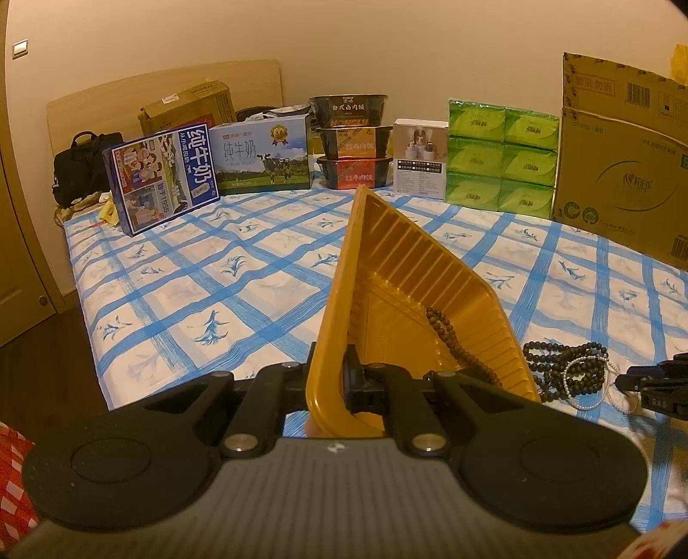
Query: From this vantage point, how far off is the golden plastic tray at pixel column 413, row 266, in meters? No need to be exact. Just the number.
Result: 0.35
